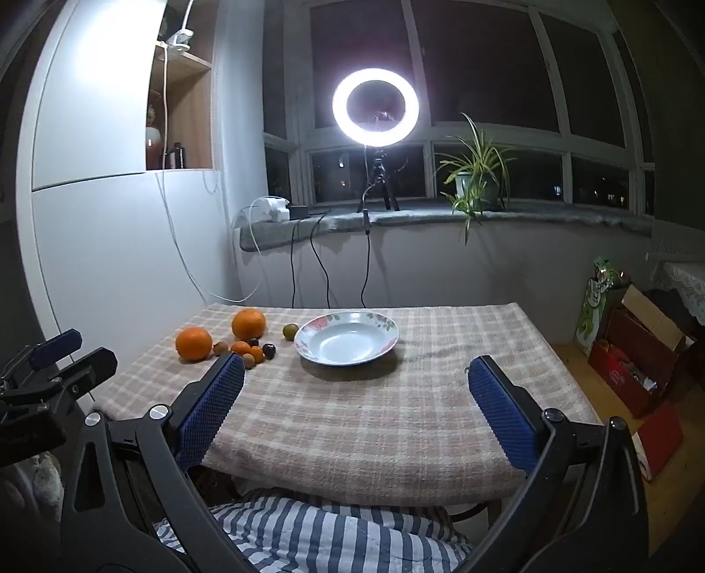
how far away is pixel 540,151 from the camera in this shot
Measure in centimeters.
117.5 centimeters

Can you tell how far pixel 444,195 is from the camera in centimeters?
136.6 centimeters

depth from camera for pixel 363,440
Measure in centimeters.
26.9 centimeters

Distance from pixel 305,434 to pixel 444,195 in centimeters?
137.0 centimeters

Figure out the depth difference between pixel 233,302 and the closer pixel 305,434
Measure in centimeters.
56.5 centimeters

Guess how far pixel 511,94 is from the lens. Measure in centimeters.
111.0 centimeters

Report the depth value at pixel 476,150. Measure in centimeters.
72.1 centimeters

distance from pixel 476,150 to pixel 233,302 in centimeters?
92.9 centimeters

